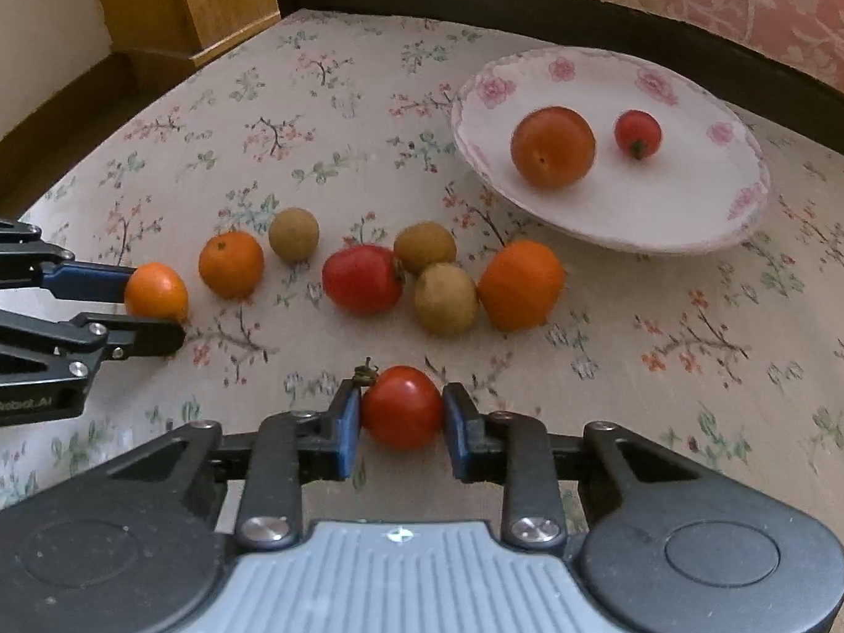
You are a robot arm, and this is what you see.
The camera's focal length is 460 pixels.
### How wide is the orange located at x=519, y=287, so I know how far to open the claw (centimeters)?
Somewhere near 3 centimeters.

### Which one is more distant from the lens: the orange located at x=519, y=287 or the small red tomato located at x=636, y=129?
I think the small red tomato.

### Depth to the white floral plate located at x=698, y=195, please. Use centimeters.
The white floral plate located at x=698, y=195 sits about 19 centimeters away.

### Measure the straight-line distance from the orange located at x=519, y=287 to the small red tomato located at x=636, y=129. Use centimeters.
They're about 12 centimeters apart.

